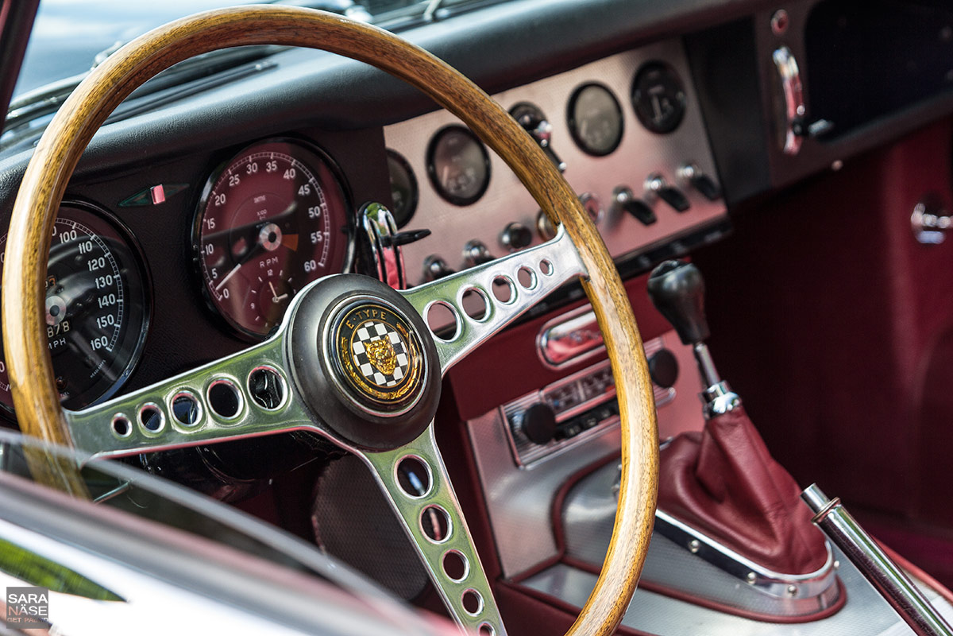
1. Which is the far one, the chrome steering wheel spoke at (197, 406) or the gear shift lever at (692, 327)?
Probably the gear shift lever.
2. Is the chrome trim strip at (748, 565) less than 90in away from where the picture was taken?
Yes
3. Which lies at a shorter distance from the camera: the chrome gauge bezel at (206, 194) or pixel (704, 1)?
The chrome gauge bezel at (206, 194) is nearer.
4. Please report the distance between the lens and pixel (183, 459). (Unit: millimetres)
Maybe 926mm.
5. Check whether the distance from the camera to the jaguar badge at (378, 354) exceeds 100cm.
No
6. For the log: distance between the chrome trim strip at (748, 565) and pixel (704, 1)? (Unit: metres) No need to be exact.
Somewhere around 0.44m.
